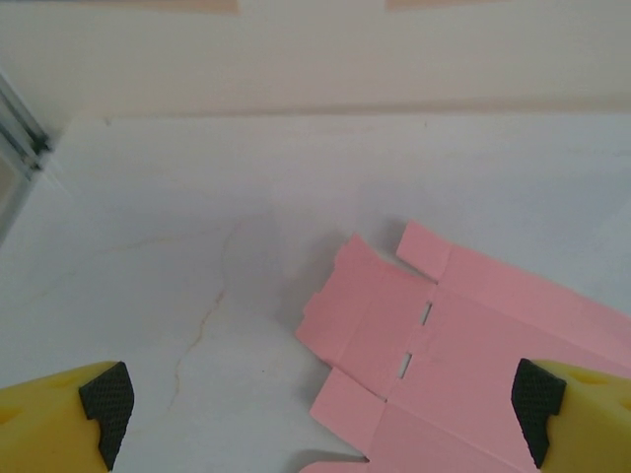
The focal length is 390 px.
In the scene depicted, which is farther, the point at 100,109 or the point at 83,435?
the point at 100,109

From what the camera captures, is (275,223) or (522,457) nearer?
(522,457)

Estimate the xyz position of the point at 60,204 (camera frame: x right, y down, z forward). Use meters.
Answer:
(-0.244, -0.030, 0.367)

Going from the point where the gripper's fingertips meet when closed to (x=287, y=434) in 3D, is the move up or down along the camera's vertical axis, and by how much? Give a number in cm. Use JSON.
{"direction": "down", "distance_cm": 9.6}

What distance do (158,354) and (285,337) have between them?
9.5cm

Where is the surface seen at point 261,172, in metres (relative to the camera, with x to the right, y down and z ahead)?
(-0.054, -0.063, 0.389)

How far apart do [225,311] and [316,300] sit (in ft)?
0.24

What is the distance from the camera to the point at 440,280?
31.7 centimetres

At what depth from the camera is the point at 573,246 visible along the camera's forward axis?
0.34 m

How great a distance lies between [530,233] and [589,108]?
21.0 cm

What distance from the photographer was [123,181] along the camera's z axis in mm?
384

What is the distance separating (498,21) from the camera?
362 millimetres

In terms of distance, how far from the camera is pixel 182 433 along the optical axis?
25.5cm

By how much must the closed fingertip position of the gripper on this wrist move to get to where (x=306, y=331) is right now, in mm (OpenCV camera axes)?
(-9, 36, 194)

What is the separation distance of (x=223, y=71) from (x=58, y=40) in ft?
0.50

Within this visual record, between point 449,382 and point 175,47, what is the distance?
15.01 inches

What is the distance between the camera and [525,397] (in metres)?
0.09

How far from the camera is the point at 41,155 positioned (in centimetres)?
42.0

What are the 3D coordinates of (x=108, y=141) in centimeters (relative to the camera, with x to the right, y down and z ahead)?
(-22.4, -10.2, 41.7)

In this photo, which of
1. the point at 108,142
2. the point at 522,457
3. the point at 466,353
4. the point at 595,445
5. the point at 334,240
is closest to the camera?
the point at 595,445

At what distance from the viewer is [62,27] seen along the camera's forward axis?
0.35 m

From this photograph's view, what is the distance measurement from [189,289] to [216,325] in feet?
0.14

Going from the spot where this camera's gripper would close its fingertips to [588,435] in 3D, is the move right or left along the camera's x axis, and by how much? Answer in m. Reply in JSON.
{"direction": "right", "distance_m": 0.048}

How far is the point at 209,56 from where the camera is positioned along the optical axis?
38.2 centimetres

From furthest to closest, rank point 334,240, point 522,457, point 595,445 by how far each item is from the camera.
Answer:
point 334,240 > point 522,457 > point 595,445

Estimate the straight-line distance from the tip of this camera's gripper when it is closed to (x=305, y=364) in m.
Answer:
0.20

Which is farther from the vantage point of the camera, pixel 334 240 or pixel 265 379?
pixel 334 240
